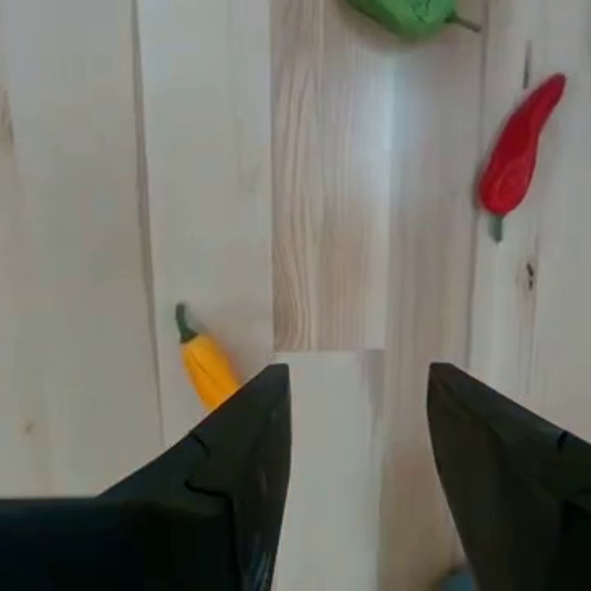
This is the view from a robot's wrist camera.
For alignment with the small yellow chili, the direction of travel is left.
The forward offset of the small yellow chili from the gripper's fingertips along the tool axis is 0.078 metres.
